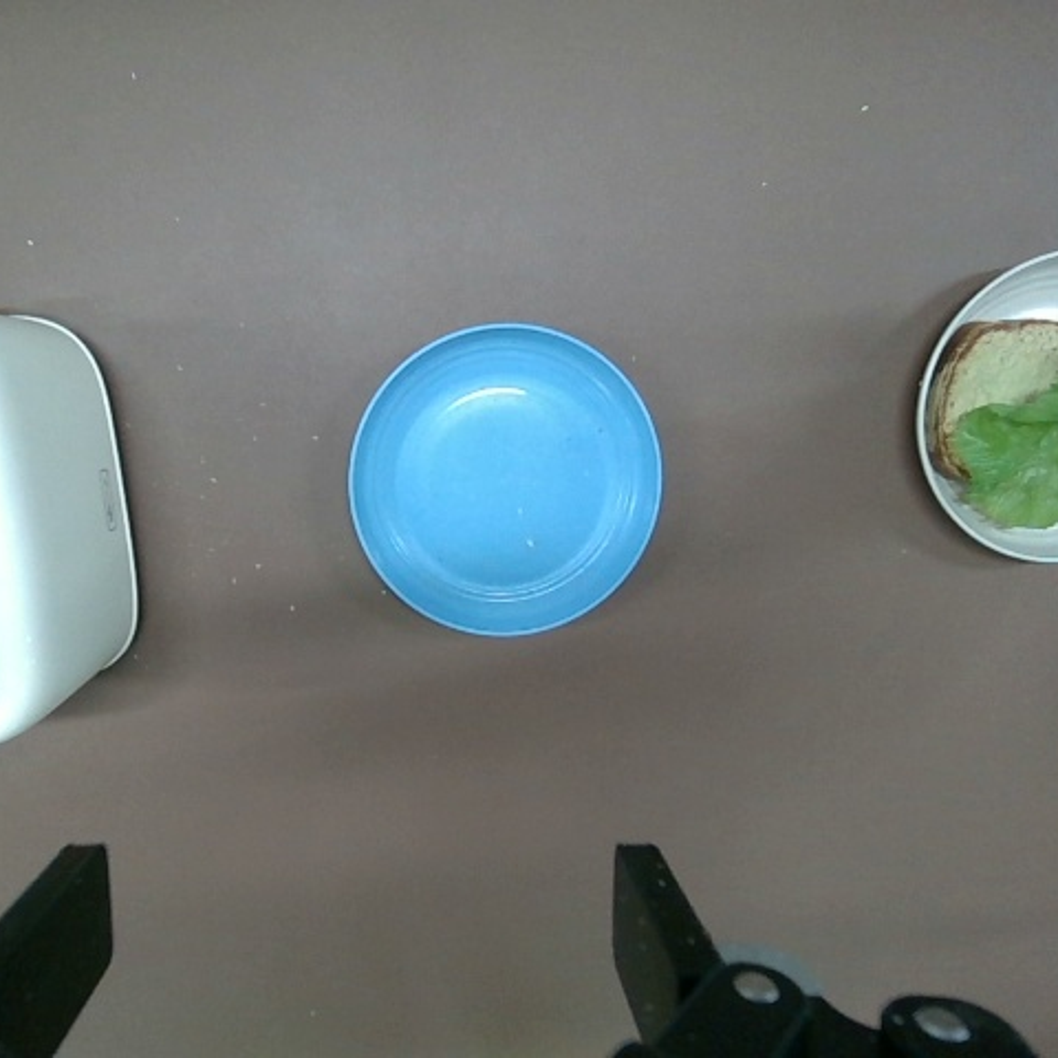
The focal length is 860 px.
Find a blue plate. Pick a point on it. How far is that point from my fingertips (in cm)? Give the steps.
Where the fingertips would meet: at (365, 861), depth ≈ 16.4 cm
Blue plate: at (503, 477), depth ≈ 55.8 cm
Ahead = object depth - fingertip depth = 55.8 - 16.4 = 39.4 cm
Right of the fingertips ≈ 6.5 cm
Down from the fingertips ≈ -10.2 cm
Distance = √(ahead² + right² + down²) = √(39.4² + 6.5² + (-10.2)²) = 41.2 cm
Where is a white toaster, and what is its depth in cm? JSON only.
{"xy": [38, 510], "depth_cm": 42.5}
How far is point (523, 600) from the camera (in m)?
0.57
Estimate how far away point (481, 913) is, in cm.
61.7
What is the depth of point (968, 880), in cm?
61.9
